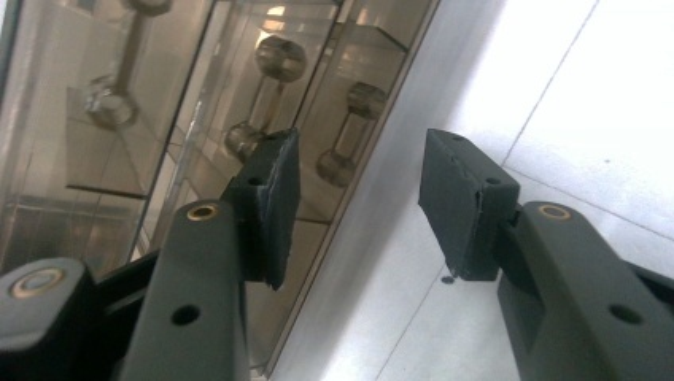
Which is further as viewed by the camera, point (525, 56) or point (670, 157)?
point (525, 56)

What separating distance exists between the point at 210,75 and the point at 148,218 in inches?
1.68

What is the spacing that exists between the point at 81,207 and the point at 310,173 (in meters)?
0.066

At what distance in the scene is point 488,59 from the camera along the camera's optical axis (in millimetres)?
105

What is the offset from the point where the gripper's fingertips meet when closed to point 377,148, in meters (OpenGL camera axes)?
(0.011, 0.011, -0.024)

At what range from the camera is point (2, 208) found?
0.252ft

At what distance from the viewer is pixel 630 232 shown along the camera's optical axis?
7.6cm

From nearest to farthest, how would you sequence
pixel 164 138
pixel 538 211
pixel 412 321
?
pixel 538 211
pixel 164 138
pixel 412 321

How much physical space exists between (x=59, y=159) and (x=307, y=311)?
102mm

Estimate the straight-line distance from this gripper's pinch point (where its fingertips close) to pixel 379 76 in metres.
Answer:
0.037

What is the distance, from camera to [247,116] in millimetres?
98

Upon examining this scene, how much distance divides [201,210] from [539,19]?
0.103 m

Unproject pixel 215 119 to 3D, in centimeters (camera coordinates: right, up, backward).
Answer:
(-3.3, 1.9, -9.4)

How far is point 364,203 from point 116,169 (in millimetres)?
81

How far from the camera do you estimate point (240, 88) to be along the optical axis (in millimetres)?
94

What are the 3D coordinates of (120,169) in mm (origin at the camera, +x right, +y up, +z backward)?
(-54, 5, -86)

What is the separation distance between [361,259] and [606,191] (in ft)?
0.254

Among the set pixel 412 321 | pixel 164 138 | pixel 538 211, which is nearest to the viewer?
pixel 538 211

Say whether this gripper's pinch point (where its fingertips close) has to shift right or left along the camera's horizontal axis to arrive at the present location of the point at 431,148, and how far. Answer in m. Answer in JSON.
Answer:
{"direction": "right", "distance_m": 0.021}

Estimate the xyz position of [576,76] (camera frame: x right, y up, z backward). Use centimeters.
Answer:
(6.1, 2.9, -8.8)

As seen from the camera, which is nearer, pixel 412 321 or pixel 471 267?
pixel 471 267

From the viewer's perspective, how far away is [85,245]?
8.9 cm

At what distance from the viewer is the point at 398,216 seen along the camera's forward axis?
12.1cm

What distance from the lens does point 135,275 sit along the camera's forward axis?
2.70 inches

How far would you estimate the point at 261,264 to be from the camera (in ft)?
0.257

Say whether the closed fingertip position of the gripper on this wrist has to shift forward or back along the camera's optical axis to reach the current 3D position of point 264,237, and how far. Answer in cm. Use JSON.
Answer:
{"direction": "back", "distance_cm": 3.2}

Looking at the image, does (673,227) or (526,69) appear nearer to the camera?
(673,227)
